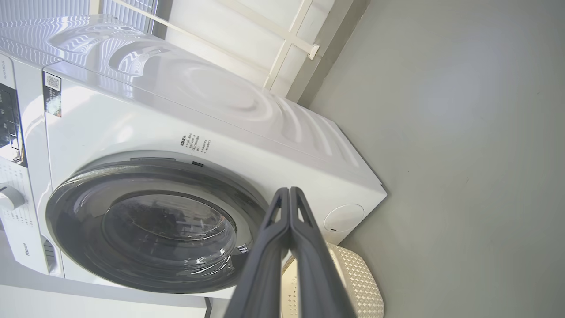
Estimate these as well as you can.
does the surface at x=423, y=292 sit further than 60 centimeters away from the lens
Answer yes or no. No.
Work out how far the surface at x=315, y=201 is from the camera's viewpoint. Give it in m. Looks like 0.498 meters.
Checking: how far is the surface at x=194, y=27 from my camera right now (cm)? 99.2 centimeters.
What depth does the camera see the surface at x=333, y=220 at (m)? Maybe 0.552 meters.
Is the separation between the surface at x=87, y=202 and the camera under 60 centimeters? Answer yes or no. Yes.
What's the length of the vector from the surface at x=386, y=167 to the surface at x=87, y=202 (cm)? ~66.9 centimeters
